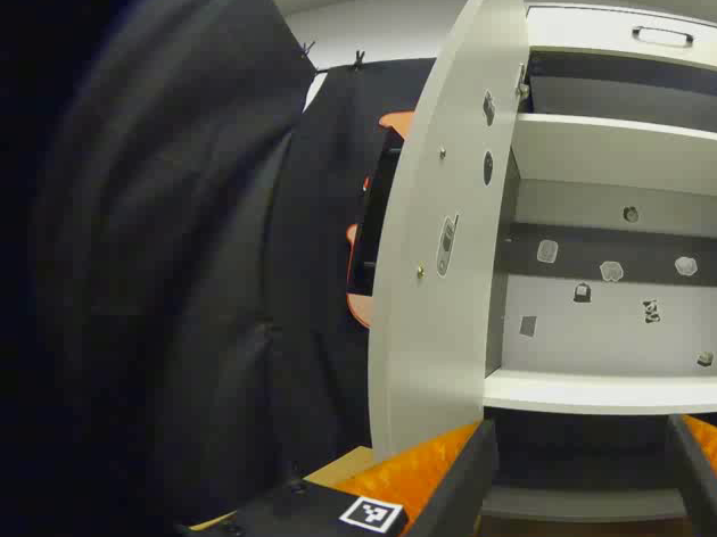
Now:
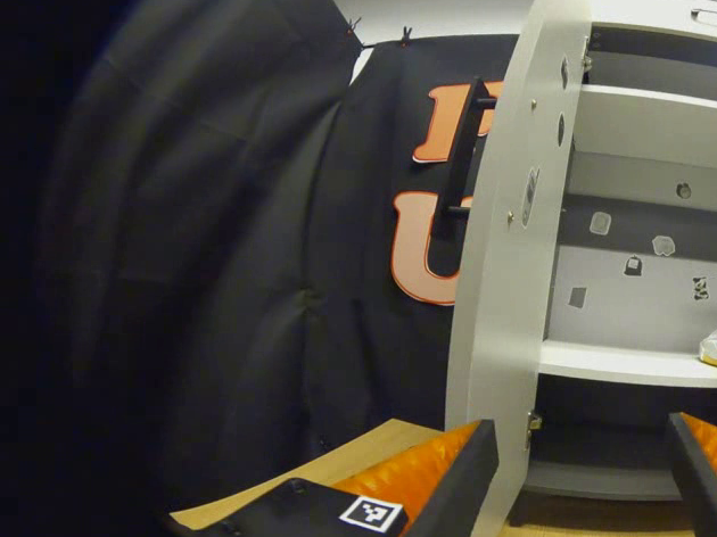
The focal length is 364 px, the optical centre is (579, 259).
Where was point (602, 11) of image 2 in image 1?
[542, 35]
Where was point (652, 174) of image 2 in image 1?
[598, 198]
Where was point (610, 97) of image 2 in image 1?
[547, 125]
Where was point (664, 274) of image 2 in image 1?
[613, 300]
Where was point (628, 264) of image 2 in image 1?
[577, 291]
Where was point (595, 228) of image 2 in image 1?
[542, 256]
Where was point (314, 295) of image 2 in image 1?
[275, 327]
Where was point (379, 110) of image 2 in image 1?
[331, 139]
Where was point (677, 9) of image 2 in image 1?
[619, 28]
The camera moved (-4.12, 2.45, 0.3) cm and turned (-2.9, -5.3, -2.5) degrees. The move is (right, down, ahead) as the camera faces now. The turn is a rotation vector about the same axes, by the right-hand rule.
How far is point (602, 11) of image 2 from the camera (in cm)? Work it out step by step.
Same point in image 1: (542, 35)
Lens distortion: too large to triangulate
Estimated depth: about 54.4 cm
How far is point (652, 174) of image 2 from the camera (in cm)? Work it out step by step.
Same point in image 1: (598, 198)
Lens distortion: too large to triangulate
Estimated depth: about 79.2 cm
